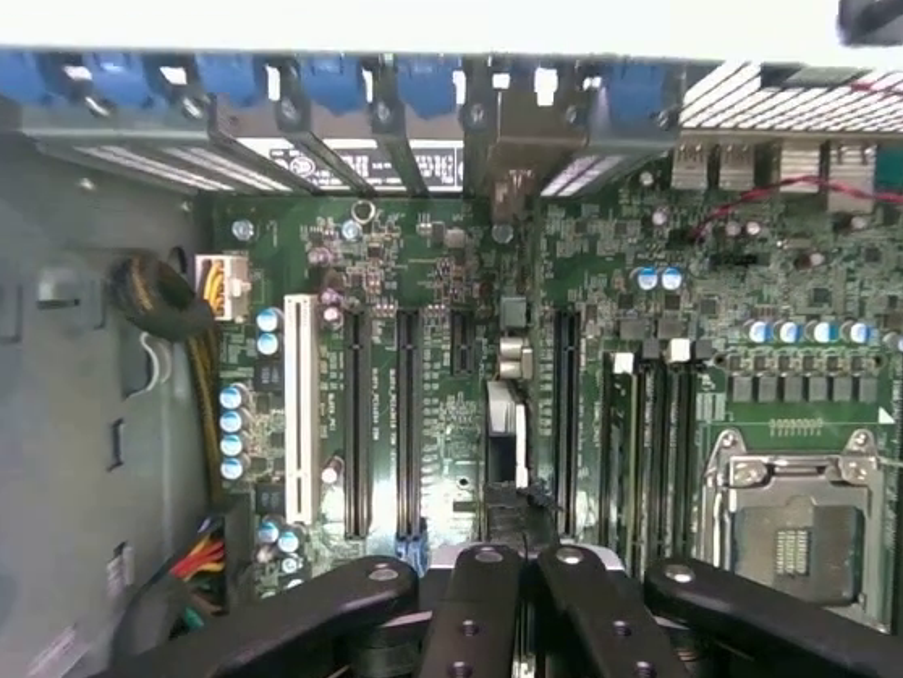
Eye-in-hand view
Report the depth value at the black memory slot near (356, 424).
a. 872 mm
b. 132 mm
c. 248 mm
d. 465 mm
c.
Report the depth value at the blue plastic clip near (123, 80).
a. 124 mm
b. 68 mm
a.
